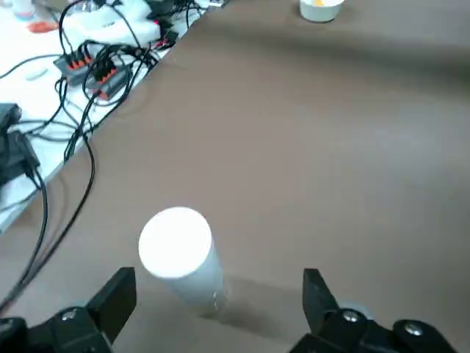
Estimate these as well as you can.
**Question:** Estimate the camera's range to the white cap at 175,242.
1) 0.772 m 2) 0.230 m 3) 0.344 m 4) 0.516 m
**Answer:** 2

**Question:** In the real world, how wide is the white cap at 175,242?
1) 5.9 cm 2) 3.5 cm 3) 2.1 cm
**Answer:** 1

